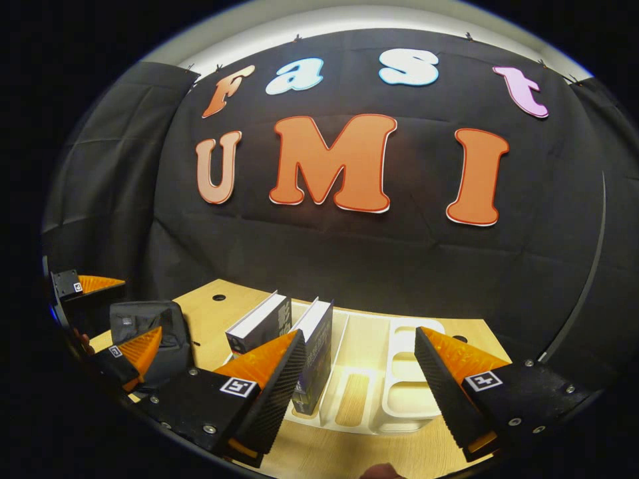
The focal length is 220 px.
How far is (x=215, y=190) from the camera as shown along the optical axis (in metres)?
0.71

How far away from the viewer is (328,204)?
56.5cm

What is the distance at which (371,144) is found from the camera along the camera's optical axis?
47.1cm

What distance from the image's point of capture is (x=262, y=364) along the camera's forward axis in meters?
0.10

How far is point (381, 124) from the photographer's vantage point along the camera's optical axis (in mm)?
447

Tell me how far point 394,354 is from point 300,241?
457 mm

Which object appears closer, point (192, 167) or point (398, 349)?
point (398, 349)

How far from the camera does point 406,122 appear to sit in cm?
42.6

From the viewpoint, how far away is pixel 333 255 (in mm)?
612

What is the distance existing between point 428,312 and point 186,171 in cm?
112.0

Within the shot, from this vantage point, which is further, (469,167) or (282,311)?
(469,167)

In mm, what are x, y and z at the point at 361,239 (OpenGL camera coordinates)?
(113, 1, -564)

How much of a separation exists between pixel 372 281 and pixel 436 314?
0.25m

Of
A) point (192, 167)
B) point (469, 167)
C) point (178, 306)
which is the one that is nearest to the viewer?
point (469, 167)

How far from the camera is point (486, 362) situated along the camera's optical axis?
6.8 centimetres

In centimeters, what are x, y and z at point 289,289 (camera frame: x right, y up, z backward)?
(-10.8, -19.9, -73.2)

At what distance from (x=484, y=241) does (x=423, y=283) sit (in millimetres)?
226

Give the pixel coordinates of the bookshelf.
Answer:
(391, 386)
